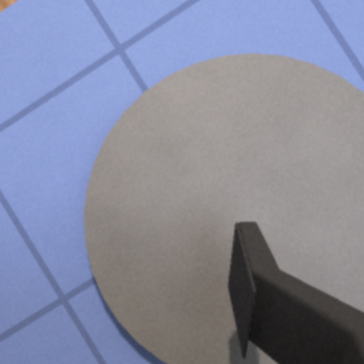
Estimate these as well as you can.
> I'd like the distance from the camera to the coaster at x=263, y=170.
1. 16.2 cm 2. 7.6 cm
1. 16.2 cm
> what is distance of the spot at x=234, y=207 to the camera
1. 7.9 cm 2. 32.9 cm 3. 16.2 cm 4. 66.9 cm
3. 16.2 cm
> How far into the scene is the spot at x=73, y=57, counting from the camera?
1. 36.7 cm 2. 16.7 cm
2. 16.7 cm
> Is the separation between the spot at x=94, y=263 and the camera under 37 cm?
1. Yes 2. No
1. Yes
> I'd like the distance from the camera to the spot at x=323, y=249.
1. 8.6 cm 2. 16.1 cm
2. 16.1 cm
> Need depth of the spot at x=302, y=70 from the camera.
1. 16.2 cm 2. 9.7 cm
1. 16.2 cm
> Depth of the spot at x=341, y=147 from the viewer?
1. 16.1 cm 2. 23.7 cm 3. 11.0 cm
1. 16.1 cm
